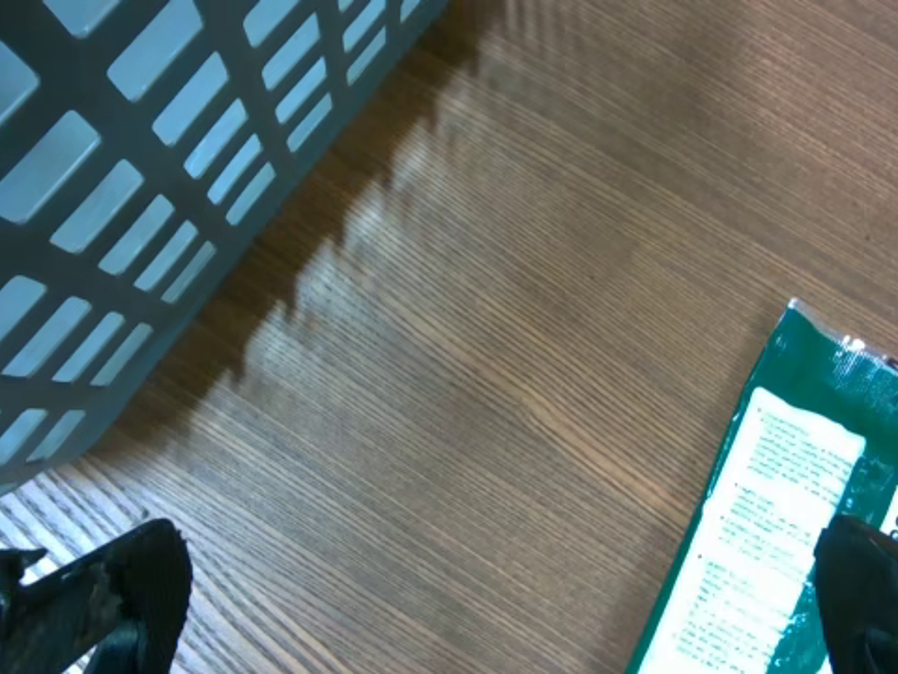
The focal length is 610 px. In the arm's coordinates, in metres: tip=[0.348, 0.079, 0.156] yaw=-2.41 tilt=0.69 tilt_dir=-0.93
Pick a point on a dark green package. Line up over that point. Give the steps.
Dark green package: at (855, 440)
Where the gripper would land: (477, 506)
Offset right in the picture ≈ 0.166 m
Offset up in the picture ≈ 0.029 m
Picture right, in the arm's axes = (cos(yaw), sin(yaw)) = (cos(-2.41), sin(-2.41)) = (-0.744, -0.668)
Picture up, in the arm's axes = (-sin(yaw), cos(yaw)) = (0.668, -0.744)
Move = offset right · picture right + offset up · picture up = 0.166 · (-0.744, -0.668) + 0.029 · (0.668, -0.744) = (-0.104, -0.132) m
Goal = tip + move = (0.348, 0.079) + (-0.104, -0.132) = (0.244, -0.053) m
Length of the move = √((-0.104)² + (-0.132)²) = 0.168 m
Lined up to begin with (within 0.02 m)? 0.168 ≥ 0.02, so no
